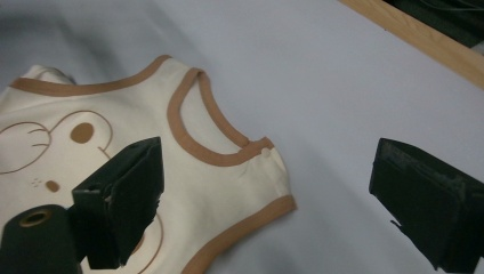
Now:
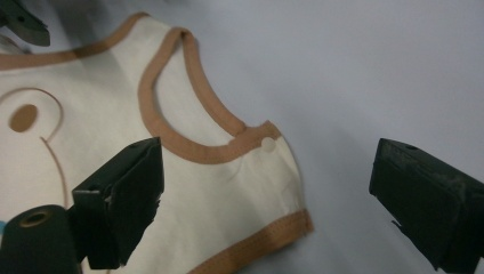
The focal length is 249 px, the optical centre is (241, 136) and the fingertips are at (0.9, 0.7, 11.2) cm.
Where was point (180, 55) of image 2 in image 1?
[197, 88]
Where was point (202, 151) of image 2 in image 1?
[219, 157]
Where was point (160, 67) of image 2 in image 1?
[182, 97]
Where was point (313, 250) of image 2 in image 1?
[296, 222]
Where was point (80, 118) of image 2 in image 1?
[125, 133]
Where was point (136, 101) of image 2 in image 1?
[166, 121]
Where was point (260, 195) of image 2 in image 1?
[261, 186]
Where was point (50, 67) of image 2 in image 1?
[99, 95]
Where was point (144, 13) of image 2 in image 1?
[168, 56]
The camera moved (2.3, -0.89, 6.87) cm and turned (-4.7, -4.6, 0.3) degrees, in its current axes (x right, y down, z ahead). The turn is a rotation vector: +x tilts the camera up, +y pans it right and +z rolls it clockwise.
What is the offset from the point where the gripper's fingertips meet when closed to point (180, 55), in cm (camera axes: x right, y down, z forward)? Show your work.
Same point in image 1: (197, 88)
Lens distortion: small
Corrected for the turn = (197, 88) rotated by (4.7, 4.6, -0.3) degrees = (216, 67)
Disparity in x = 216 - 180 = 36 px
Pixels from centre = 216 - 241 = -25 px
Depth = (focal length * move right - pixels from centre * move ahead) / disparity = (249 * 2.3 - (-25) * 6.87) / 36 = (572.7 - (-171.75)) / 36 = 744.45 / 36 = 20.7 cm
Right of the camera = (x - centre x) * depth / focal length = (180 - 241) * 20.7 / 249 = -5.1 cm
Down from the camera = (y - centre y) * depth / focal length = (55 - 136) * 20.7 / 249 = -6.7 cm
From the fingertips = (right, down, depth) - fingertips = (-5.1, -6.7, 20.7) - (0.9, 0.7, 11.2) = (-6.0, -7.4, 9.5) cm
Between the fingers? no
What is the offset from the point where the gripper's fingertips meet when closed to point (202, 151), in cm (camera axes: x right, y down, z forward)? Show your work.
Same point in image 1: (219, 157)
Lens distortion: small
Corrected for the turn = (219, 157) rotated by (4.7, 4.6, -0.3) degrees = (239, 137)
Disparity in x = 239 - 202 = 37 px
Pixels from centre = 239 - 241 = -2 px
Depth = (focal length * move right - pixels from centre * move ahead) / disparity = (249 * 2.3 - (-2) * 6.87) / 37 = (572.7 - (-13.74)) / 37 = 586.44 / 37 = 15.8 cm
Right of the camera = (x - centre x) * depth / focal length = (202 - 241) * 15.8 / 249 = -2.5 cm
Down from the camera = (y - centre y) * depth / focal length = (151 - 136) * 15.8 / 249 = 1.0 cm
From the fingertips = (right, down, depth) - fingertips = (-2.5, 1.0, 15.8) - (0.9, 0.7, 11.2) = (-3.4, 0.3, 4.6) cm
Between the fingers? no
